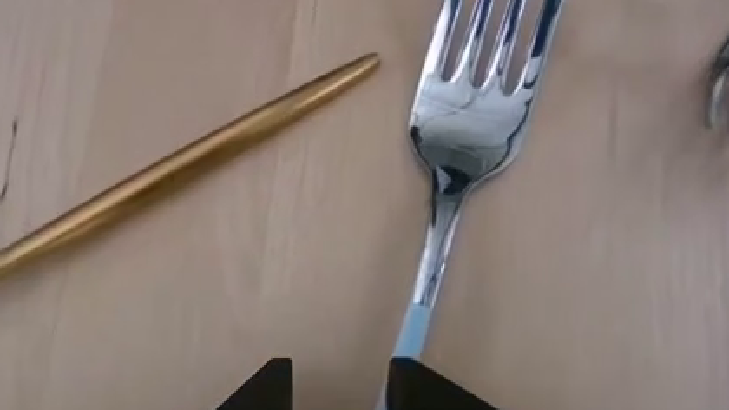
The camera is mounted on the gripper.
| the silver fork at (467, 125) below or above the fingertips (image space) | above |
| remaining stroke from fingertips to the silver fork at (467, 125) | 3.4 centimeters |
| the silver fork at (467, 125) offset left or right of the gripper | 3.1 centimeters to the right |
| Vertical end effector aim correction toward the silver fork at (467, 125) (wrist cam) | up |
